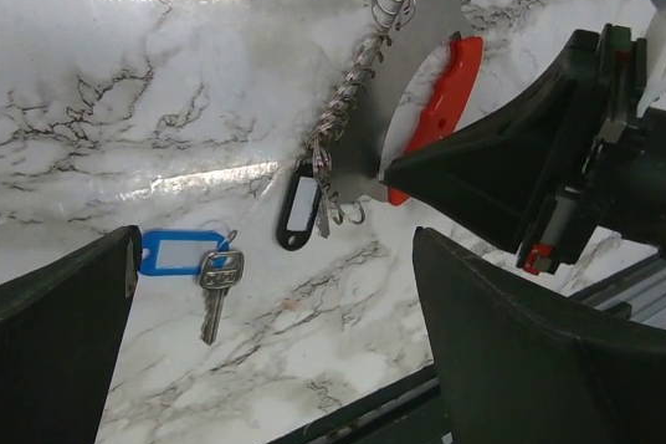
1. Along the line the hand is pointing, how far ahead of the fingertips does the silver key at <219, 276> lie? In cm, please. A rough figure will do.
4 cm.
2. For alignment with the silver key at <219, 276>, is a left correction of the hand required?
Yep.
